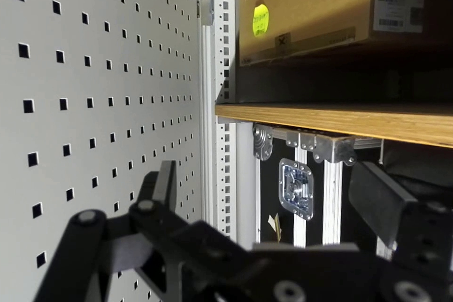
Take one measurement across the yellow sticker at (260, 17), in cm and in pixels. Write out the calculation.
True span ≈ 5.9 cm
Edge pixels: (260, 4), (260, 34)
Apparent span = 34 − 4 = 30 px
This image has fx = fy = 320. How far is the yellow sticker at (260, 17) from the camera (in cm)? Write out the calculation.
Depth = focal length × true span / apparent span = 320 × 5.9 / 30 = 62.9 cm
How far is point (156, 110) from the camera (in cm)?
46.5
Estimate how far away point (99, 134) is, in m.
0.314
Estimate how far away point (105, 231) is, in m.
0.108
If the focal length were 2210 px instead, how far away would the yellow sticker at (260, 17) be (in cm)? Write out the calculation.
Depth = focal length × true span / apparent span = 2210 × 5.9 / 30 = 434.6 cm
